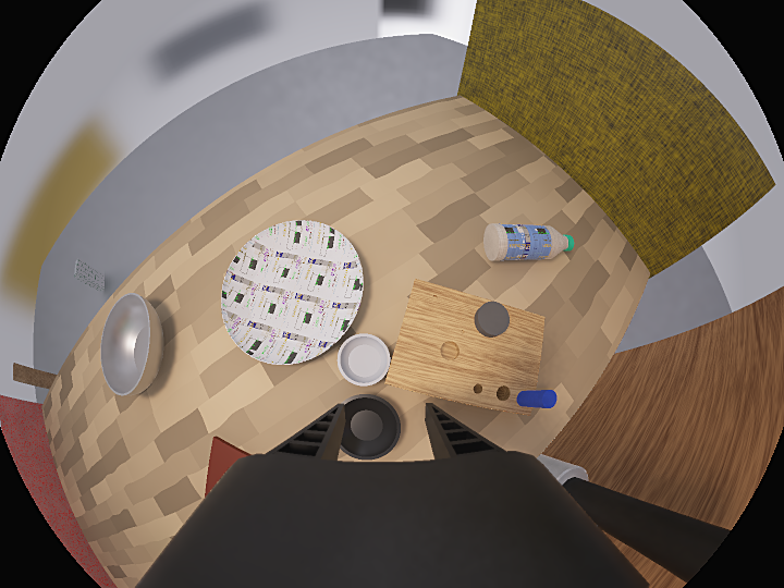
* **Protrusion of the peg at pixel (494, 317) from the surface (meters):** 0.015 metres
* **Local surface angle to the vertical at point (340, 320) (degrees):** 57 degrees
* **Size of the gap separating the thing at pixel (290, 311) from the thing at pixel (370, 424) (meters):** 0.066 metres
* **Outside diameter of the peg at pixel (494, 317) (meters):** 0.046 metres
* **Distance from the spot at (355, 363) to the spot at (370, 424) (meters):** 0.086 metres
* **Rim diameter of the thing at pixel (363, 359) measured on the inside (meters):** 0.062 metres
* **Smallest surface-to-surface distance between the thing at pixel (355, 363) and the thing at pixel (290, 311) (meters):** 0.009 metres
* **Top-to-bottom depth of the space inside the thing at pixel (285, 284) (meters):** 0.029 metres
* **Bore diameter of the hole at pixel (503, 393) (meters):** 0.020 metres
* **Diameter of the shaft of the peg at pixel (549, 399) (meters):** 0.022 metres
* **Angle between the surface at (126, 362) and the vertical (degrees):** 48 degrees
